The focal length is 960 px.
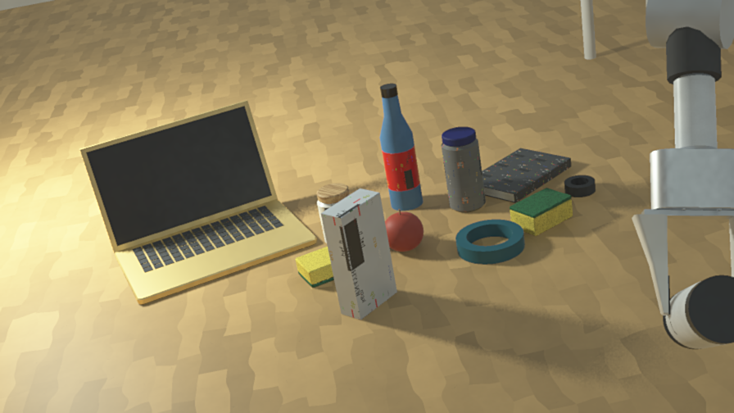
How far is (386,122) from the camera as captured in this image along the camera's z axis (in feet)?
5.588

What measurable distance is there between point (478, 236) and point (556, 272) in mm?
178

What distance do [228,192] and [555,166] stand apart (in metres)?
0.621

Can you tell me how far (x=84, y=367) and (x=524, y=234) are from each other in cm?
73.3

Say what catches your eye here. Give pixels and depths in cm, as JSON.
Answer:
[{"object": "box", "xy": [360, 252], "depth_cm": 141.4}, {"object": "bottle", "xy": [399, 153], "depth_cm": 171.0}, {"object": "sponge", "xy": [541, 211], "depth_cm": 158.1}]

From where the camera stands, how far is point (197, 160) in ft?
5.967

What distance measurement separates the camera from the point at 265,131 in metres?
2.275

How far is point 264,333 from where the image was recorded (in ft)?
4.770

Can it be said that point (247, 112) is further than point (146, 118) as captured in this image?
No

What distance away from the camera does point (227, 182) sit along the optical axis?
184.0 cm

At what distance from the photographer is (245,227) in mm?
1776

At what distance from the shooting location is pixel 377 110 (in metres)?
2.282

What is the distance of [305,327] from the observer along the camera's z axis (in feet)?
4.756

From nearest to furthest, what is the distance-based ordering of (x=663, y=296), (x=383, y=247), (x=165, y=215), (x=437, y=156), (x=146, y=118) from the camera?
1. (x=663, y=296)
2. (x=383, y=247)
3. (x=165, y=215)
4. (x=437, y=156)
5. (x=146, y=118)

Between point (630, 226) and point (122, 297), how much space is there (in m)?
0.859

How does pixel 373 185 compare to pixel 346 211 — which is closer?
pixel 346 211

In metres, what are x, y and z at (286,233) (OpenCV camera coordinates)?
(-0.145, 0.048, 1.728)

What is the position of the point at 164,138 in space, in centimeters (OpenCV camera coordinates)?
(-38.0, -12.7, 179.7)
